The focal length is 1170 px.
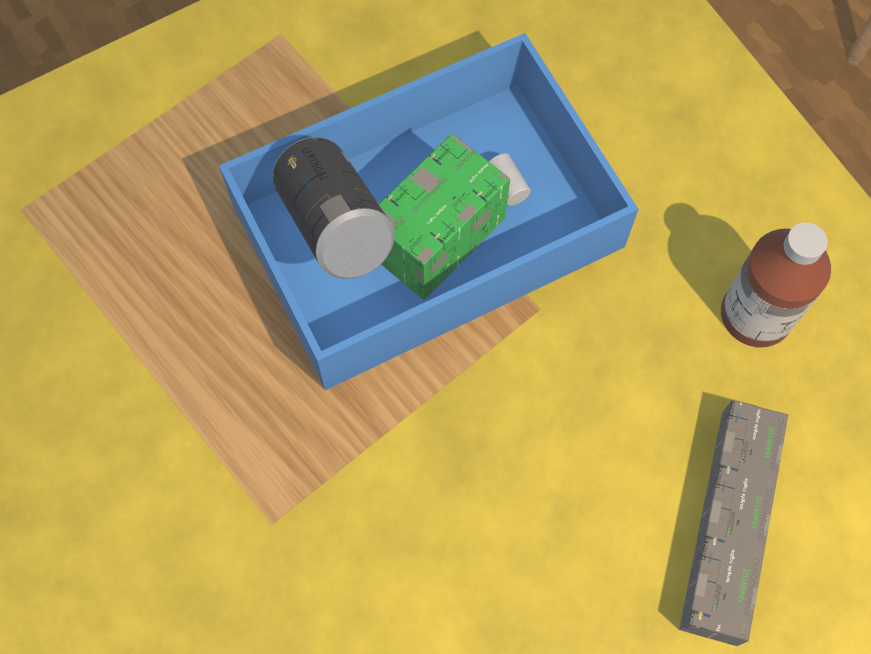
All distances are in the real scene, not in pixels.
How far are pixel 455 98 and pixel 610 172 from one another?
17.4 cm

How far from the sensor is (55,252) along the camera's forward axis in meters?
1.055

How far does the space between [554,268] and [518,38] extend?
8.39 inches

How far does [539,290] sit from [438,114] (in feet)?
0.642

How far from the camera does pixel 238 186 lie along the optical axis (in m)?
1.036

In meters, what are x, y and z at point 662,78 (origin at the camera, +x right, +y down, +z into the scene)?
(0.219, -0.239, 1.127)

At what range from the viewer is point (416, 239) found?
38.35 inches

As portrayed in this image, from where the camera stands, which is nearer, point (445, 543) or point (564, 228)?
point (445, 543)

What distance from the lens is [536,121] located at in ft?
3.625

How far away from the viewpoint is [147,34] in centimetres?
114.3

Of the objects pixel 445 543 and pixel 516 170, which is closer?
pixel 445 543

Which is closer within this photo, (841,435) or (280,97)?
(841,435)

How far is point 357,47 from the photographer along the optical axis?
113.9 centimetres

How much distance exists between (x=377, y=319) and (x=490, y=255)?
11.8 centimetres

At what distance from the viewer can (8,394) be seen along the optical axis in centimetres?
100.7

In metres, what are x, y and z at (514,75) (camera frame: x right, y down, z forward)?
(0.075, -0.236, 1.102)

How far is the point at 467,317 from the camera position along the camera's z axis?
40.21 inches
